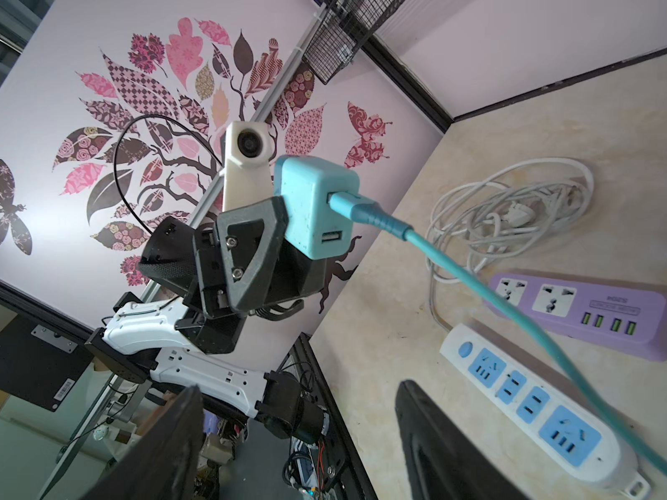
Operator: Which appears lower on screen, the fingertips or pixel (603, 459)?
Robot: pixel (603, 459)
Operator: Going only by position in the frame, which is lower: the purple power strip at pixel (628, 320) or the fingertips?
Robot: the fingertips
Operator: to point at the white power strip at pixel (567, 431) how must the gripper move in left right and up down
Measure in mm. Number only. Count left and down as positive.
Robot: -239, 167
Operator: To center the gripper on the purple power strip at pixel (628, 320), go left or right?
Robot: right
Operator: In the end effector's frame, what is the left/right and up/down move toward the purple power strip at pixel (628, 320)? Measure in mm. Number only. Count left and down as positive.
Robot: -299, 89
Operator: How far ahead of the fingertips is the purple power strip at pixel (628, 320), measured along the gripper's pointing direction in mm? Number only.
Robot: 129
